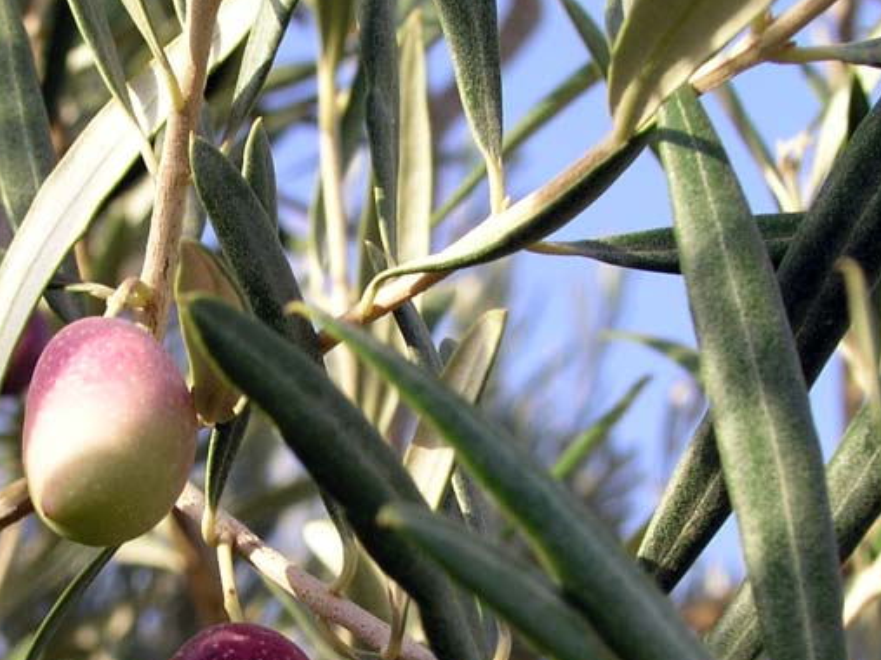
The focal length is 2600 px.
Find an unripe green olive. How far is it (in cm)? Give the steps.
Pixel: (106, 431)
Edge pixels: (103, 546), (110, 318)
Span in pixels = √((110 - 103)² + (546 - 318)²) = 228 px
True span ≈ 1.8 cm
Depth = focal length × true span / span in pixels = 2600 × 1.8 / 228 = 20.5 cm
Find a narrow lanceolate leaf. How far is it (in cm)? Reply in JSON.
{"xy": [763, 454], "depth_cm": 20.8}
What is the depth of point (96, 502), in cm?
20.3
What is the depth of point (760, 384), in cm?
21.0
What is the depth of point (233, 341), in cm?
18.4
